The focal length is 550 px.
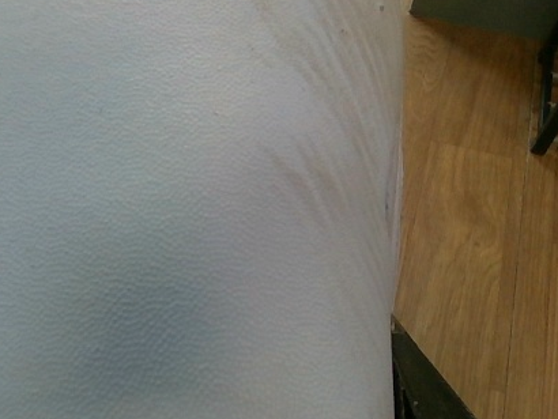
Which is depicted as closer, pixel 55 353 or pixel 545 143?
pixel 55 353

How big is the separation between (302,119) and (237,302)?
0.02m

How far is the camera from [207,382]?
0.06 meters

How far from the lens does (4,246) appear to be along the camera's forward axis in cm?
6.4

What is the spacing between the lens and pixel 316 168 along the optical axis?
68mm

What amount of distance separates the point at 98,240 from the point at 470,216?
0.60 m

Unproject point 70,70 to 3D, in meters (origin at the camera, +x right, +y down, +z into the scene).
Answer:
(-0.025, -0.017, 0.067)

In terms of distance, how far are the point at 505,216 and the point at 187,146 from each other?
61.2 cm

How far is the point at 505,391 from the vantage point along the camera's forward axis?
50.7cm

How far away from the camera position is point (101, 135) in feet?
0.21

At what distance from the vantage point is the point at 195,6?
6.8 cm

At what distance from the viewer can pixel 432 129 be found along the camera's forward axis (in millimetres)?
683

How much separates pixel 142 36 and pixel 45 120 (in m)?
0.01

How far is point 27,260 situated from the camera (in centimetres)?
6.3

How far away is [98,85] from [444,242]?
57.1 centimetres

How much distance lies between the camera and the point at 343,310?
0.224 ft

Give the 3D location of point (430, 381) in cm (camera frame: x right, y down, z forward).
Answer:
(2.1, 2.4, 7.4)

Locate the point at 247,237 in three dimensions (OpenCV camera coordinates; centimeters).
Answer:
(-0.4, 0.3, 6.4)

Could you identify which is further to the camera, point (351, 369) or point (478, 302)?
point (478, 302)

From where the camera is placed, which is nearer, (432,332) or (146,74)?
(146,74)
